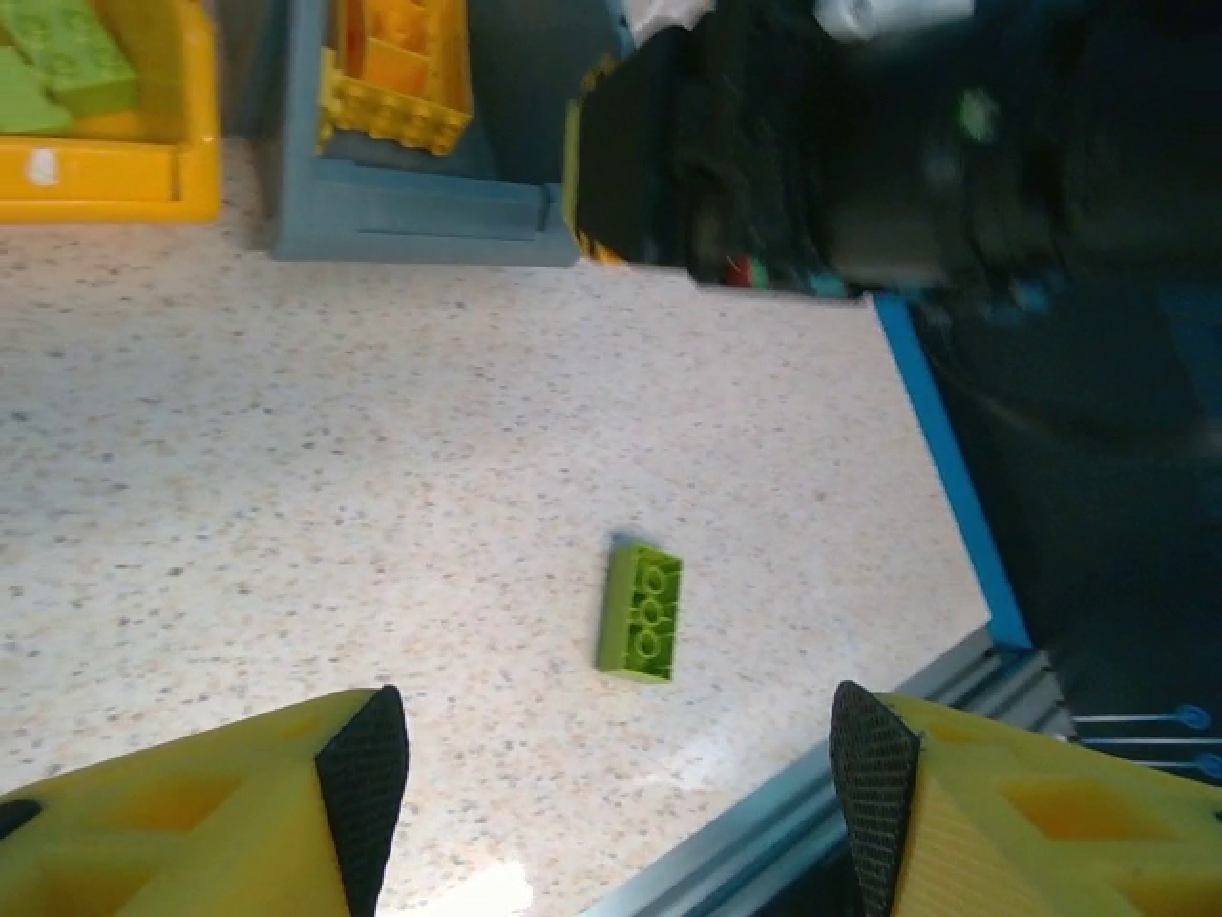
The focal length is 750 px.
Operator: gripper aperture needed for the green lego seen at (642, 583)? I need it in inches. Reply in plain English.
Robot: The breadth of the green lego seen at (642, 583) is about 1.4 inches.
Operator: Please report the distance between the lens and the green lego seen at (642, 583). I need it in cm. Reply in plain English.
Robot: The green lego seen at (642, 583) has a depth from the camera of 37.1 centimeters.
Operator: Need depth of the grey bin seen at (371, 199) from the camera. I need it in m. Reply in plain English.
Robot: The estimated depth of the grey bin seen at (371, 199) from the camera is 0.299 meters.
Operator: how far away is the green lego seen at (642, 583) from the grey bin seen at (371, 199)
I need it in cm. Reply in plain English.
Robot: In the real scene, the grey bin seen at (371, 199) and the green lego seen at (642, 583) are separated by 21.4 centimeters, point to point.
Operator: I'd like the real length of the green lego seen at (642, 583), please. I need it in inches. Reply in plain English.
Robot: The maximum extent of the green lego seen at (642, 583) is roughly 2.6 inches.
